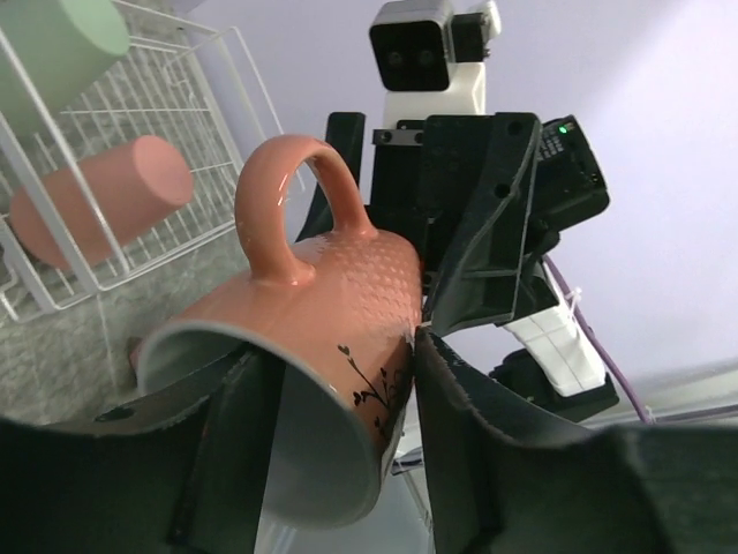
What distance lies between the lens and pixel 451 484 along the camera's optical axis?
8.0 cm

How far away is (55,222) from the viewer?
333 millimetres

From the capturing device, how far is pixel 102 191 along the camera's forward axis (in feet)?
1.102

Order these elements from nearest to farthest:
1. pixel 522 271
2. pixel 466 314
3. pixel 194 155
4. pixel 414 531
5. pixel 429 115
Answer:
pixel 466 314, pixel 429 115, pixel 522 271, pixel 194 155, pixel 414 531

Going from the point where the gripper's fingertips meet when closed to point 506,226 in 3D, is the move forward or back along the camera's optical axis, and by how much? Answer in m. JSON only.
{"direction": "forward", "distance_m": 0.074}

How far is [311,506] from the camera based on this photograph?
142 mm

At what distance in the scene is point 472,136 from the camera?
234 millimetres

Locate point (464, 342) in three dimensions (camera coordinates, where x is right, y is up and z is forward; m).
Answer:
(0.196, -0.126, 0.914)

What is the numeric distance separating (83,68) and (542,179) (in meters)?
0.356

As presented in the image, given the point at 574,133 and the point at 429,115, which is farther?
the point at 574,133

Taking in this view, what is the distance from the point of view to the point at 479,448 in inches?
2.43

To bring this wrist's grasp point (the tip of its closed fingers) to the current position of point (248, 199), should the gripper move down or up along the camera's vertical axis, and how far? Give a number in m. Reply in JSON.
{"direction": "up", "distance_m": 0.039}

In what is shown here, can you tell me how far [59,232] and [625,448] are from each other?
0.395m

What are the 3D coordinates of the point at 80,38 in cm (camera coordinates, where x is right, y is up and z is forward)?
(-20.8, 17.5, 32.3)

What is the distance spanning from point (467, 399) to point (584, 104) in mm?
794

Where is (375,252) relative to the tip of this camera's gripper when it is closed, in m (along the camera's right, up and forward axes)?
(0.009, 0.028, 0.017)

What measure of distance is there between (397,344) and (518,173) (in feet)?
0.371

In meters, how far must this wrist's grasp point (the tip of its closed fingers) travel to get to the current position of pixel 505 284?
0.109

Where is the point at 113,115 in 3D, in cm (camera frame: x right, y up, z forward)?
(-31.8, 20.5, 56.0)

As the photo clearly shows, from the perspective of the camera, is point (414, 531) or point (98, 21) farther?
point (414, 531)

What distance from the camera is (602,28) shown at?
0.689 meters

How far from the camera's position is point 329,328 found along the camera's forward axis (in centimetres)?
12.3

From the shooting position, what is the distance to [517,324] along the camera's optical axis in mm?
401

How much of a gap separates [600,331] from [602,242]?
0.183m

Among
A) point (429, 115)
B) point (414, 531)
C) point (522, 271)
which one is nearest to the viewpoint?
point (429, 115)

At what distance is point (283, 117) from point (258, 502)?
812 millimetres

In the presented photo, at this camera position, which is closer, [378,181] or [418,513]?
[378,181]
